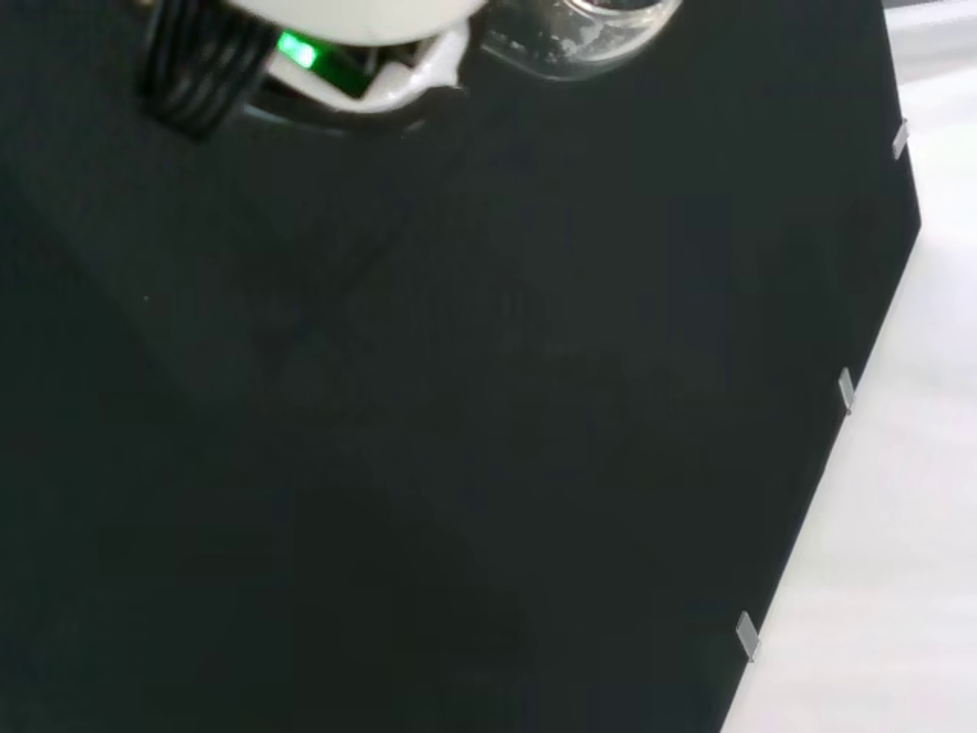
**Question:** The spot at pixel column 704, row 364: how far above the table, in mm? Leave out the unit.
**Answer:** 0

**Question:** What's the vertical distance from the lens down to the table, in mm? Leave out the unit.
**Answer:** 294

